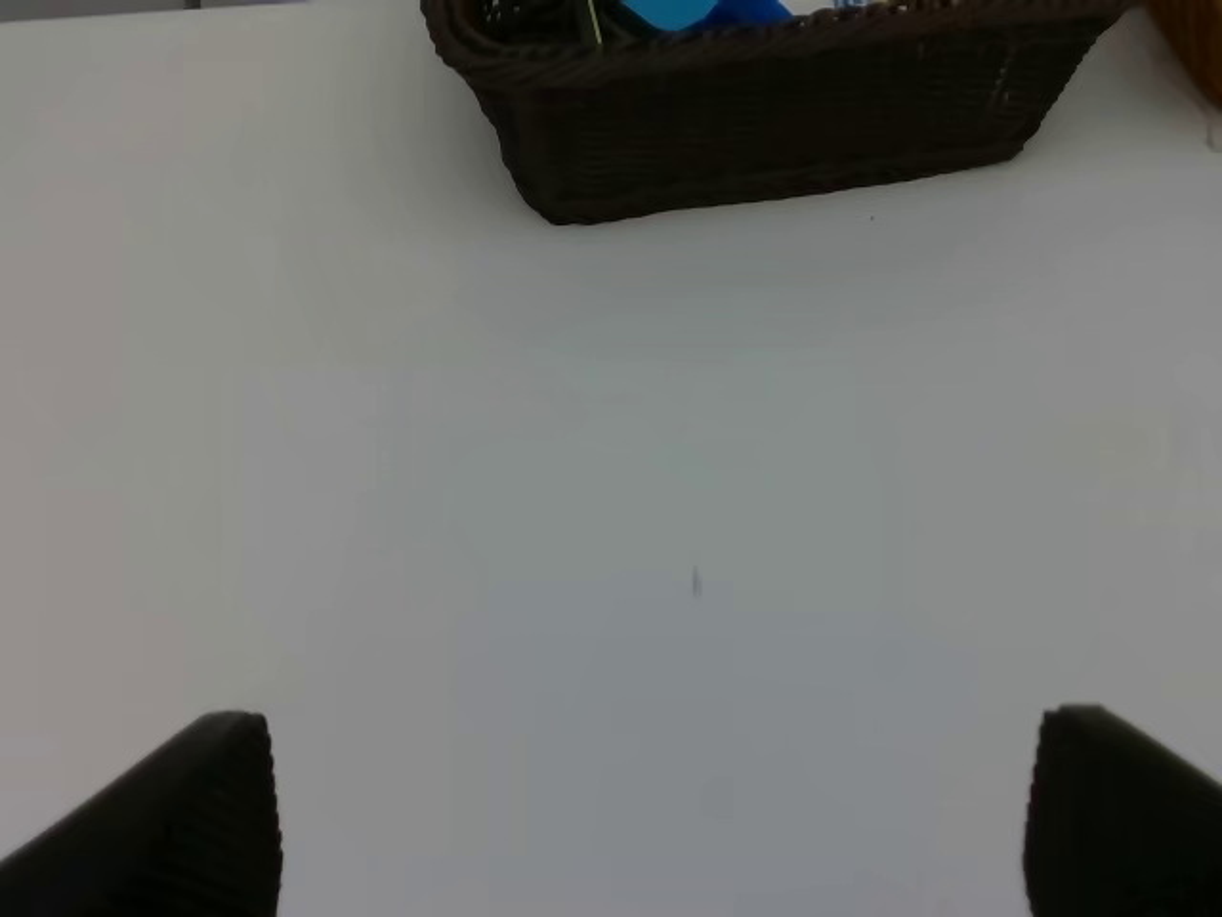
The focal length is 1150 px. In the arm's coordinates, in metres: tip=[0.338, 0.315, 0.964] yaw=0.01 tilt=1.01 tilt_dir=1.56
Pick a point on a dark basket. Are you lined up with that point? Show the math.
Dark basket: pixel (764, 115)
Going straight down, the gripper lands: below the picture
Error right in the picture ≈ 0.065 m
Error up in the picture ≈ 0.353 m
Picture right, in the arm's axes = (cos(yaw), sin(yaw)) = (cos(0.01), sin(0.01)) = (1.000, 0.010)
Picture up, in the arm's axes = (-sin(yaw), cos(yaw)) = (-0.010, 1.000)
Move = error right × picture right + error up × picture up = 0.065 × (1.000, 0.010) + 0.353 × (-0.010, 1.000) = (0.061, 0.354) m
Goal = tip + move = (0.338, 0.315) + (0.061, 0.354) = (0.399, 0.669) m
Length of the move = √(0.061² + 0.354²) = 0.359 m
Lined up (within 0.02 m)? 0.359 ≥ 0.02, so no
